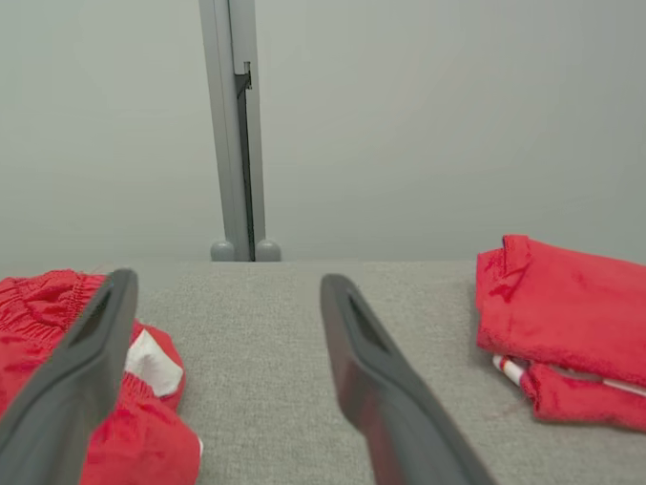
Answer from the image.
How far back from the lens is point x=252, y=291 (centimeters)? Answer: Estimated at 37 centimeters.
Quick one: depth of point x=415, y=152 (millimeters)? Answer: 648 millimeters.
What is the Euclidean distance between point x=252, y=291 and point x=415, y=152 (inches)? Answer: Roughly 14 inches.
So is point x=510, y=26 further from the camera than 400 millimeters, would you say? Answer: yes
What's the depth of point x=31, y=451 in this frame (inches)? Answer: Approximately 2 inches.
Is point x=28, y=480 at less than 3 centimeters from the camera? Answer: no
